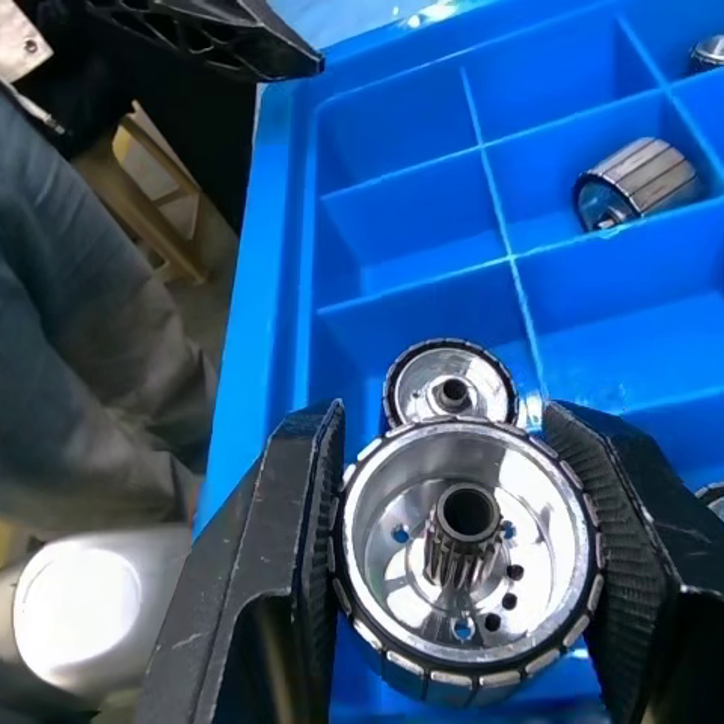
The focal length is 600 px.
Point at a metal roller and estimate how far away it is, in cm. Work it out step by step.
Position in the image: (463, 561)
Endpoints: (397, 429), (530, 676)
Span in pixels = √((530 - 397)² + (676 - 429)²) = 281 px
Actual span ≈ 3.5 cm
Depth = focal length · actual span / span in pixels = 600 · 3.5 / 281 = 7.5 cm
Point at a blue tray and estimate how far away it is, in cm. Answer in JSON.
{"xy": [417, 169], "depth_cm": 18.8}
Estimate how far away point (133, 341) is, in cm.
72.8
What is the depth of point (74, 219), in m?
0.60
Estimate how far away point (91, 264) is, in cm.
63.5
